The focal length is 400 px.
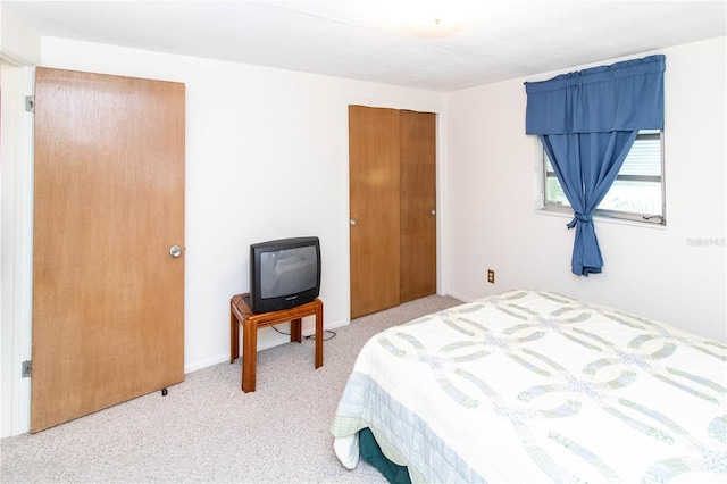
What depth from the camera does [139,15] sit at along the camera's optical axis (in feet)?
6.57

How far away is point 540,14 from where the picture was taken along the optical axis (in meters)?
2.02

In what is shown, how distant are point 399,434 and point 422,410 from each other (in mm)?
172

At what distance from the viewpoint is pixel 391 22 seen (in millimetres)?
2102

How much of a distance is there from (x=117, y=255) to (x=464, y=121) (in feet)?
10.7

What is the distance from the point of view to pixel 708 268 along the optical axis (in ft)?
8.27

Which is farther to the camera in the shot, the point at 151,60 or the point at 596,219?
the point at 596,219

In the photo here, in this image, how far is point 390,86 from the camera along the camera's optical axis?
379 cm

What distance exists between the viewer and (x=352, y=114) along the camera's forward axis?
3625 millimetres

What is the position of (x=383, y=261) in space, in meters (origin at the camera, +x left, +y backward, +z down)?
(-0.20, -4.04, 0.20)

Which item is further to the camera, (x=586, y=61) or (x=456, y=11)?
(x=586, y=61)

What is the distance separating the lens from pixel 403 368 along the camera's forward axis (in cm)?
167

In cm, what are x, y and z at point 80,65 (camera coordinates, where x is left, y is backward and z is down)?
(167, -238, -104)

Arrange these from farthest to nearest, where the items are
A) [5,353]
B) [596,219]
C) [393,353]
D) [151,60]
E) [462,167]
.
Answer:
[462,167], [596,219], [151,60], [5,353], [393,353]

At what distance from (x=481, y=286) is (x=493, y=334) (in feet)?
7.34

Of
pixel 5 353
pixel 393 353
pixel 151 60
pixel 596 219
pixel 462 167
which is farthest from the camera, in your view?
pixel 462 167

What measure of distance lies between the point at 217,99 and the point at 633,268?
10.5 feet

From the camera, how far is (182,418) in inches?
92.4

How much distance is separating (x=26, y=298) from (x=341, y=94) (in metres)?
2.61

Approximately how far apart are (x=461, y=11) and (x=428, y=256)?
279 centimetres

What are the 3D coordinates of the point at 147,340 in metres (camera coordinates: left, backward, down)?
(1.36, -2.55, 0.62)

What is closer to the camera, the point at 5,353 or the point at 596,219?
the point at 5,353

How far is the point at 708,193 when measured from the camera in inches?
97.6
